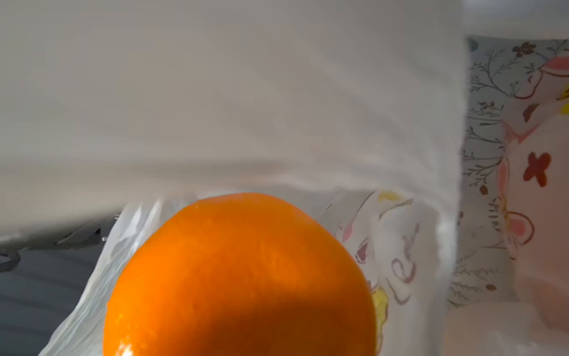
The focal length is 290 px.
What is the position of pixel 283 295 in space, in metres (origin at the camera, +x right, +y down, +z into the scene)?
(-0.001, 0.024, 0.062)

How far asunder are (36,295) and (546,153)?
31.63 inches

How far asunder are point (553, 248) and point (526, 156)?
5.7 cm

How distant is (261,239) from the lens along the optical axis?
6.6cm

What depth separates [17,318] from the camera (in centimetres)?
51.7

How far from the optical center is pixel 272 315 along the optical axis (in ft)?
0.195

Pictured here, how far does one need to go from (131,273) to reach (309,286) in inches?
1.59

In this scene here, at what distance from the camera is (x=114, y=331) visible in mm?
55

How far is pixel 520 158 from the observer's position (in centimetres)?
23.0

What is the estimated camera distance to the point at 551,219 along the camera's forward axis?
20.3 cm

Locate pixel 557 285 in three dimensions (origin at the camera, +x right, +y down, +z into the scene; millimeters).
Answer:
(167, 63, 205)

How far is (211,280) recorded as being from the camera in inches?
2.32

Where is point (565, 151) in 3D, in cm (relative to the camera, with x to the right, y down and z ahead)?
(15.7, -1.3, 19.3)

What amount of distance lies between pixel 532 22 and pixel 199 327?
21.9cm

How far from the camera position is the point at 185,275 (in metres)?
0.059

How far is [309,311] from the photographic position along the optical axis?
0.062 metres
